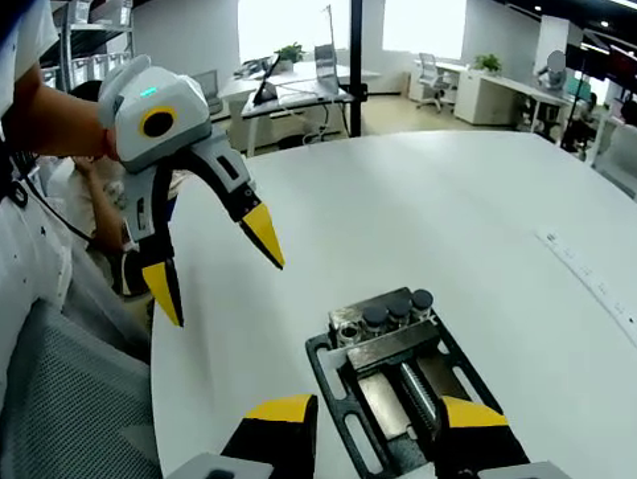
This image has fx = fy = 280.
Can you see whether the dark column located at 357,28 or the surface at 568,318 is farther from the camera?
the dark column located at 357,28
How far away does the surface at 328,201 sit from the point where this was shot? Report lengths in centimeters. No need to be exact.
The camera is 45 cm from the surface at 328,201.
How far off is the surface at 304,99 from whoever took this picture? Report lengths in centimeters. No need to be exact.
That's 65 cm.
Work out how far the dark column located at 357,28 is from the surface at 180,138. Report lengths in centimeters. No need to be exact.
My estimate is 75 cm.
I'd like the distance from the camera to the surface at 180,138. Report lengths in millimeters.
Approximately 192 mm.
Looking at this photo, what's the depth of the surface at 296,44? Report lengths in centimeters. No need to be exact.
It's roughly 256 cm from the lens.
